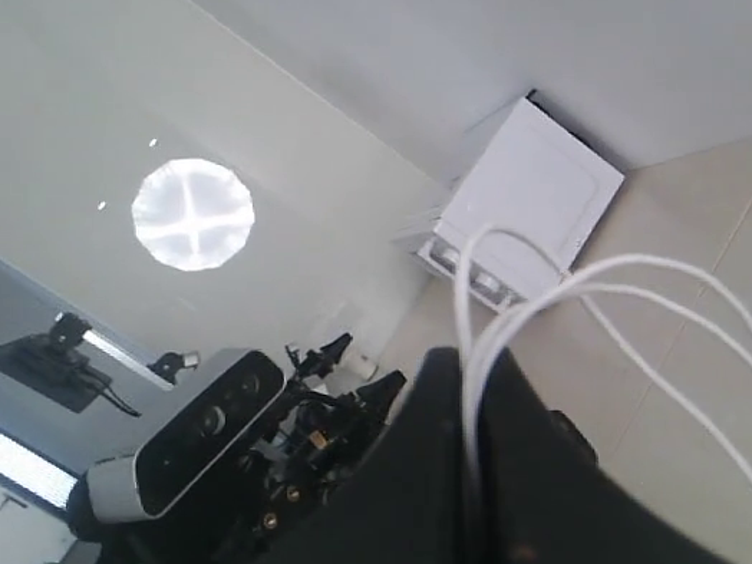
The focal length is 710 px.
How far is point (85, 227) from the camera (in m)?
2.054
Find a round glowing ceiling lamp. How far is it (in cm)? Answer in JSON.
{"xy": [193, 211], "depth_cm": 211.9}
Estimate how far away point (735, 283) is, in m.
0.853
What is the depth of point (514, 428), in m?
0.088
